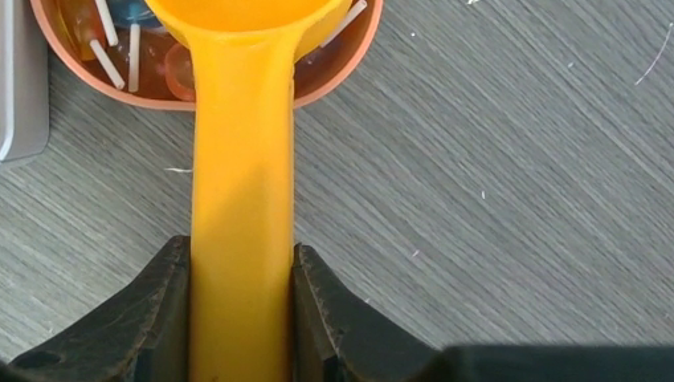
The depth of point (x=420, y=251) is 23.5 centimeters.
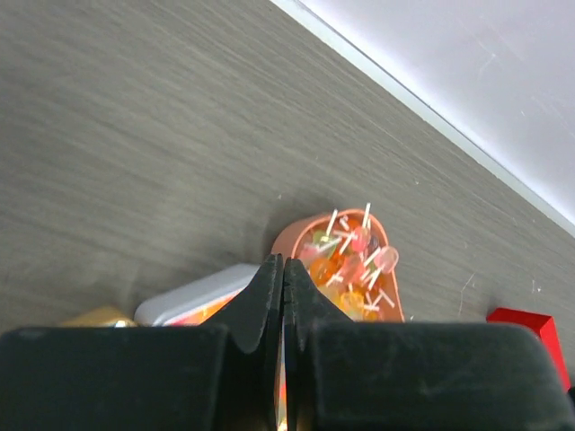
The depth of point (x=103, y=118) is 26.6 centimeters.
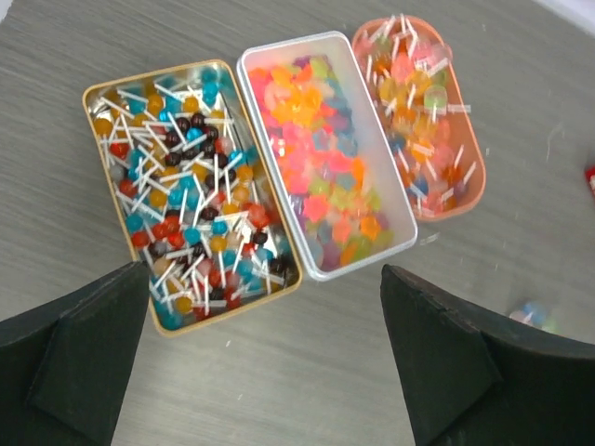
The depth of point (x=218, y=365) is 33.1 centimeters.
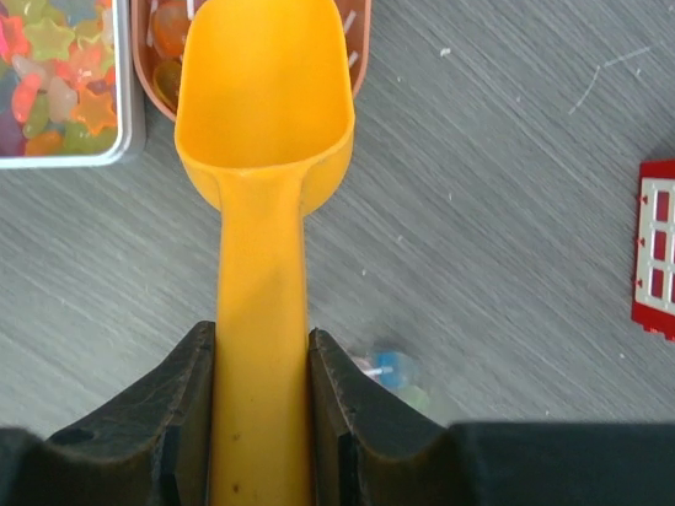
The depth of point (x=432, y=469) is 4.2 centimeters.
